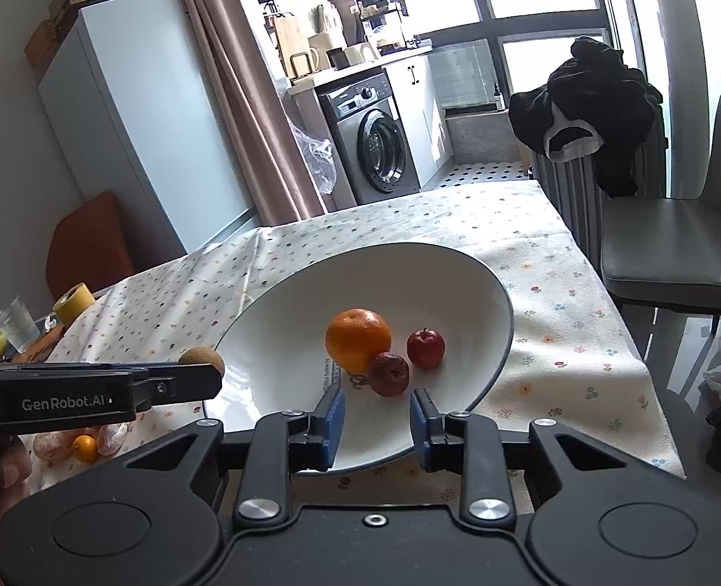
Operator: From this vantage point, how far off is point (644, 390)?
Robot: About 6.5 inches.
Operator: Distance of point (373, 185) from the lens?
Robot: Maybe 71.7 inches.
Operator: Distance of point (490, 312) from camera < 5 inches? (Y/N)
Robot: N
Operator: which is nearer, point (218, 230) or point (181, 263)
Robot: The closer one is point (181, 263).
Operator: So how far away from us is point (245, 170) in this picture?
Robot: 48.0 inches.
